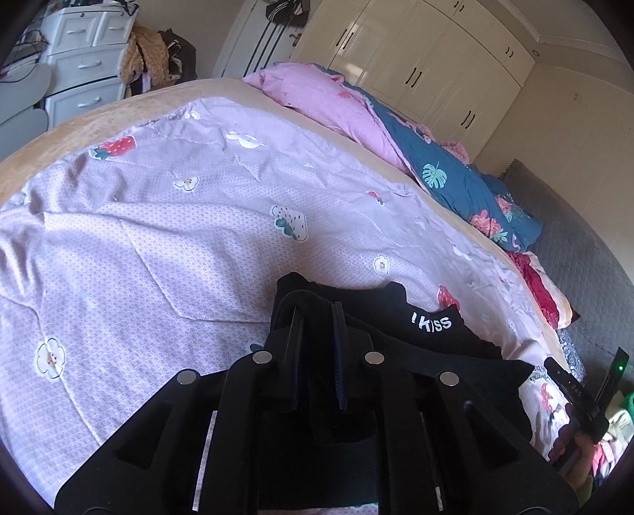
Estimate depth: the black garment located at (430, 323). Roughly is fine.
30 centimetres
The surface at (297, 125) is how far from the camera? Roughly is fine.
49 centimetres
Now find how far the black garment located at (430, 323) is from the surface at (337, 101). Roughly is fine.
97 centimetres
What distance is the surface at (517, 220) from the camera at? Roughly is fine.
103 centimetres
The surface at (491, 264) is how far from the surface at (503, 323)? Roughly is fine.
27 centimetres
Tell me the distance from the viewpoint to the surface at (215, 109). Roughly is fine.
44 centimetres
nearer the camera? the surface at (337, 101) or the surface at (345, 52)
The surface at (337, 101)
